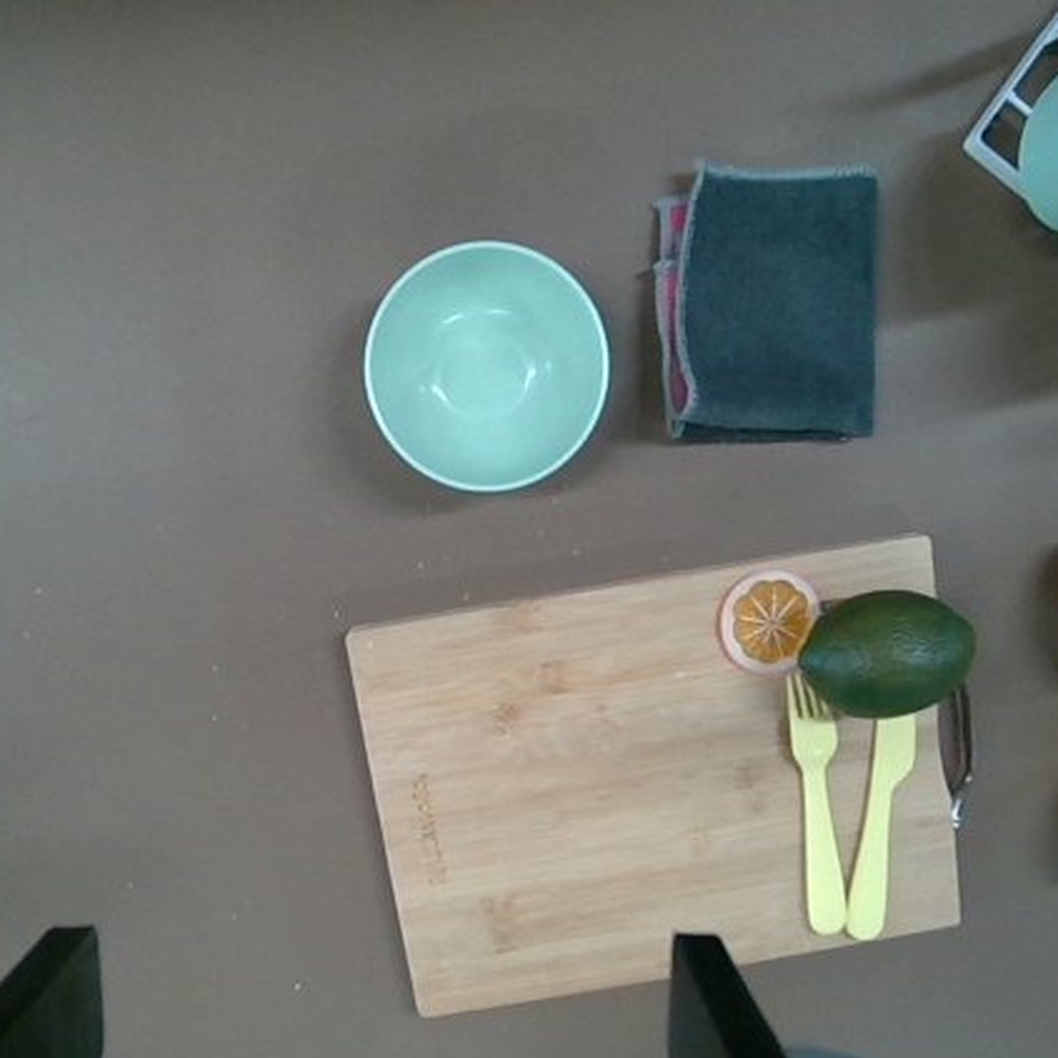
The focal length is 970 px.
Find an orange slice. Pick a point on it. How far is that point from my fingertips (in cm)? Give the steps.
Where the fingertips would meet: pixel (394, 957), depth ≈ 16.4 cm
Orange slice: pixel (766, 614), depth ≈ 53.4 cm
Ahead = object depth - fingertip depth = 53.4 - 16.4 = 37.0 cm
Right of the fingertips ≈ 18.1 cm
Down from the fingertips ≈ -5.5 cm
Total distance = √(ahead² + right² + down²) = √(37.0² + 18.1² + (-5.5)²) = 41.6 cm
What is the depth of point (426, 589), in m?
0.546
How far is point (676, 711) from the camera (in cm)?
54.6
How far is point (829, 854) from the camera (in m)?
0.559
